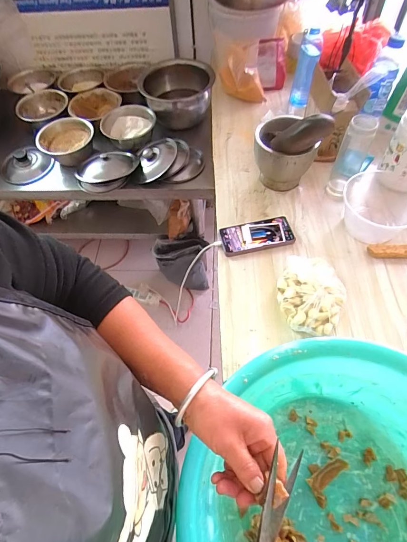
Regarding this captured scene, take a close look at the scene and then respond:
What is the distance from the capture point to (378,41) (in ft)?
3.377

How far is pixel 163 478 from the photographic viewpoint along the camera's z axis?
33.0 cm

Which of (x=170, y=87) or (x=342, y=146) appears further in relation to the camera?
(x=170, y=87)

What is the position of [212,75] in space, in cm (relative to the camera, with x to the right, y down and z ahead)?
(3.2, -65.8, 113.4)

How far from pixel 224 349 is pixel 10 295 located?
1.447 ft

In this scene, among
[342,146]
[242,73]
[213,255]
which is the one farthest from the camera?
[213,255]

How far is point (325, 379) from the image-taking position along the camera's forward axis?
0.521 metres

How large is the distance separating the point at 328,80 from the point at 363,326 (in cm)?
61.5

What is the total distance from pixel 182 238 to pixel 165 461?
39.83 inches

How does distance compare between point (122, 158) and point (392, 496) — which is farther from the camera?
point (122, 158)

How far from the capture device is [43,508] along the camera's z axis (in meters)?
0.158

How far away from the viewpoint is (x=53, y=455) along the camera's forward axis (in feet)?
0.609

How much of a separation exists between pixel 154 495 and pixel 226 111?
0.986 metres

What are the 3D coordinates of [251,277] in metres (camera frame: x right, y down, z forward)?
(0.103, 0.014, 0.690)

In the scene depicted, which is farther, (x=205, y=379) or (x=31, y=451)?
(x=205, y=379)

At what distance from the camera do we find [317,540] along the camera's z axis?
46.6 cm

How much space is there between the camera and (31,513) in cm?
15.1

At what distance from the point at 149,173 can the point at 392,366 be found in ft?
3.174

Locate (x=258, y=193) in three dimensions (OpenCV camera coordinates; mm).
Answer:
(138, -194, 826)

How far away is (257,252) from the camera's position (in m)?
0.721

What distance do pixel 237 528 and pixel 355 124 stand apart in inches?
30.60

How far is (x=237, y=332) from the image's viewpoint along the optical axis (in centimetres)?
62.8

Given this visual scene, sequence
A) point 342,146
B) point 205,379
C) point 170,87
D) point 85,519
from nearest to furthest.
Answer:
point 85,519, point 205,379, point 342,146, point 170,87
